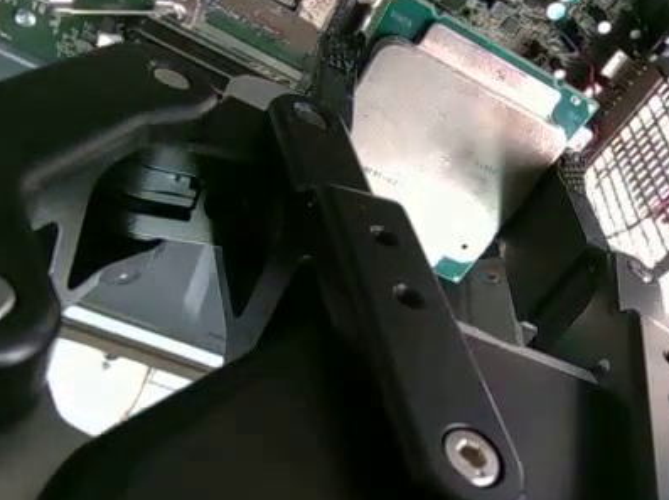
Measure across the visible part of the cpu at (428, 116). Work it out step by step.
Physical size ≈ 4.6 cm
Edge pixels: (366, 65), (523, 194)
Size in pixels = √((523 - 366)² + (194 - 65)²) = 203 px
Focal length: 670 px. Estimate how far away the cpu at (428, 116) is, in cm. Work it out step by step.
Depth = focal length · physical size / size in pixels = 670 · 4.6 / 203 = 15.2 cm
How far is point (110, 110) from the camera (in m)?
0.092
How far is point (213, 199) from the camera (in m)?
0.109
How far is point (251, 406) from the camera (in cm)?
7.3
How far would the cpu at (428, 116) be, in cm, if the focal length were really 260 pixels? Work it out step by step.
Depth = focal length · physical size / size in pixels = 260 · 4.6 / 203 = 5.9 cm
